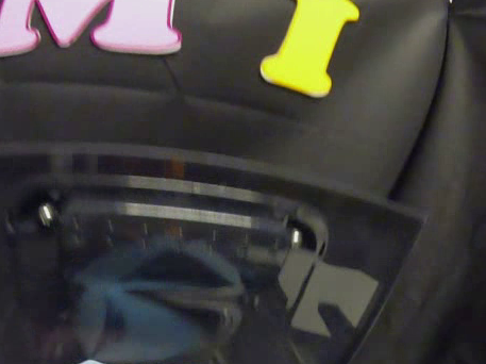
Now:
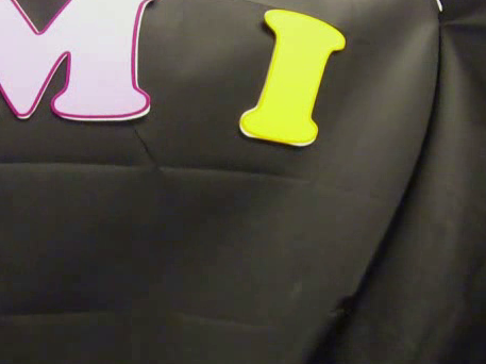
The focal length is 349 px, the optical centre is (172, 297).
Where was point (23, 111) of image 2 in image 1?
[65, 40]
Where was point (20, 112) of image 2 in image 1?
[61, 41]
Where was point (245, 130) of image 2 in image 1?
[265, 74]
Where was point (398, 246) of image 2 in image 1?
[403, 201]
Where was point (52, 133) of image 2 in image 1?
[89, 59]
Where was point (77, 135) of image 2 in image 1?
[111, 62]
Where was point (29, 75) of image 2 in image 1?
[74, 11]
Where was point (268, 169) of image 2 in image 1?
[283, 112]
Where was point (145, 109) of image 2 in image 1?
[176, 44]
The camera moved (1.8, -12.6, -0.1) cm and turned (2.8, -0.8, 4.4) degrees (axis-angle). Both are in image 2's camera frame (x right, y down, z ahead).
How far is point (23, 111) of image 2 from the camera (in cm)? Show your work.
In image 1: (65, 40)
Lens distortion: too large to triangulate
Depth by eye ~ 42.3 cm
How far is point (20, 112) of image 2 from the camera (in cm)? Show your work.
In image 1: (61, 41)
Lens distortion: too large to triangulate
Depth by eye ~ 42.3 cm
